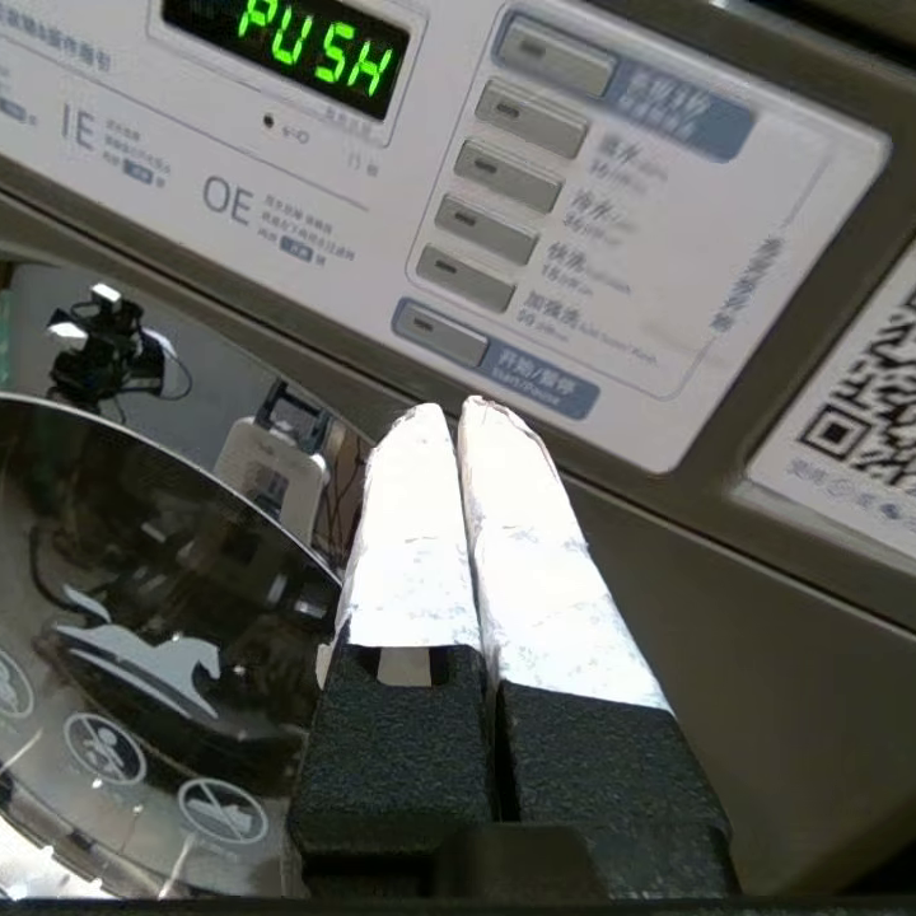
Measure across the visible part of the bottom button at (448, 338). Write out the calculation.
Physical size ~ 2.8 cm
Opposite edges: (397, 314), (483, 355)
Size in the image = sqrt((483 - 397)**2 + (355 - 314)**2) = 95 px
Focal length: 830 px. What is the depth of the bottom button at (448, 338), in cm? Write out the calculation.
Depth = focal length * physical size / size in the image = 830 * 2.8 / 95 = 24.5 cm
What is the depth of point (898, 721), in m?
0.271
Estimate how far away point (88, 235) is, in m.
0.274
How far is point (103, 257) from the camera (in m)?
0.277
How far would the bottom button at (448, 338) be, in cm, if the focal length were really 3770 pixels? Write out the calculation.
Depth = focal length * physical size / size in the image = 3770 * 2.8 / 95 = 111.1 cm
